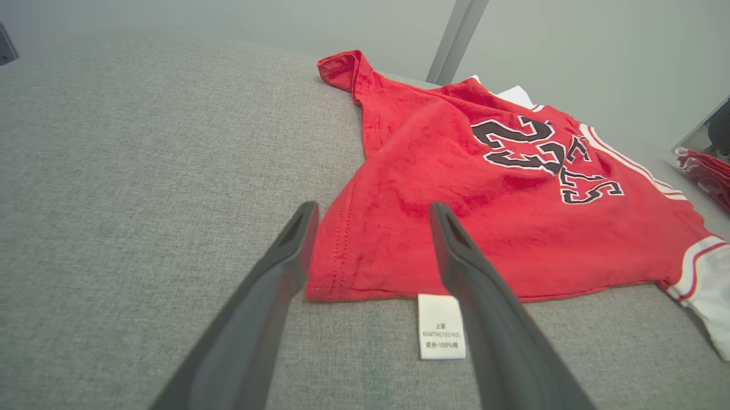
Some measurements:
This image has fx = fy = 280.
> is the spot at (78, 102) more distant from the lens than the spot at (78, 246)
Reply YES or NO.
YES
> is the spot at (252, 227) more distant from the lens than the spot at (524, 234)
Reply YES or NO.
NO
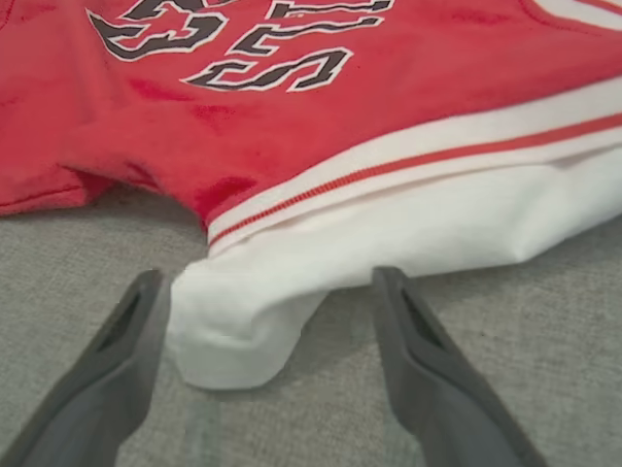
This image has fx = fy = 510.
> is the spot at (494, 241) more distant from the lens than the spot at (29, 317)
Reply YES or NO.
NO
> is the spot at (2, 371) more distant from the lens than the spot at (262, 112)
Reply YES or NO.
NO
